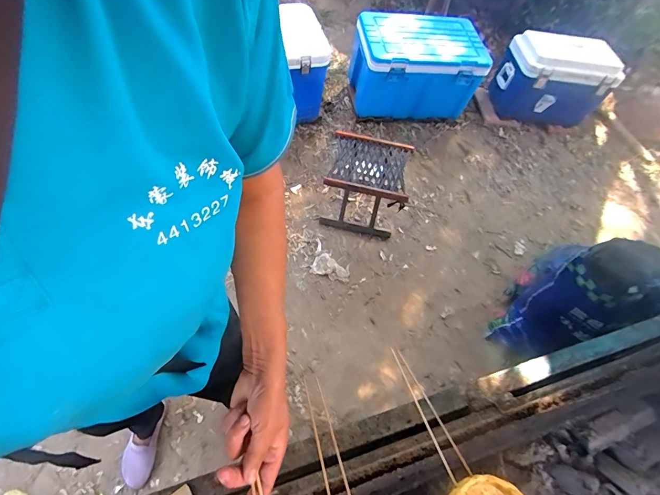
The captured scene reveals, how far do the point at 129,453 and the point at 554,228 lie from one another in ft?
6.11

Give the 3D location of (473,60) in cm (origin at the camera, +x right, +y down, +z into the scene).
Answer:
(62.7, -82.5, 154.3)

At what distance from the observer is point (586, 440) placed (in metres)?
0.49

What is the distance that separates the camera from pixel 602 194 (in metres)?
1.72

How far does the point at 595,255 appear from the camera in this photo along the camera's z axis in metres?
1.12

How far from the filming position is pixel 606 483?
477mm

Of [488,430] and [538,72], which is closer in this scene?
[488,430]

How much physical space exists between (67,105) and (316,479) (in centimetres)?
66.5

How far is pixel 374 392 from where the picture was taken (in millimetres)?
1207

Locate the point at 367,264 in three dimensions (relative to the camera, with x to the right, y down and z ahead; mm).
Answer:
(153, 69, 1466)

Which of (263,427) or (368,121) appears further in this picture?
(368,121)

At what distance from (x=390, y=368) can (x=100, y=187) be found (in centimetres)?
122.0

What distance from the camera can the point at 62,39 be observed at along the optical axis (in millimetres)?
134

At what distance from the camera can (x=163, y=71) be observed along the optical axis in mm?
162

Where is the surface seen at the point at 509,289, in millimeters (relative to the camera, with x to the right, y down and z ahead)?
(703, 164, 1413)

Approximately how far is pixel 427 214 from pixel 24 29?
157.2 centimetres

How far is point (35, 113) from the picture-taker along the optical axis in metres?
0.14

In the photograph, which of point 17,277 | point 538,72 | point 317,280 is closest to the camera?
point 17,277

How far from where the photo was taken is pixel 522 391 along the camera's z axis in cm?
71.5

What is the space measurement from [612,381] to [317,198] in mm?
1190

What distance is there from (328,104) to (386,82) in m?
0.37

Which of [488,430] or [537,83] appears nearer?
[488,430]

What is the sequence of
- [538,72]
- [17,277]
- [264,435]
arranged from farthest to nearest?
1. [538,72]
2. [264,435]
3. [17,277]
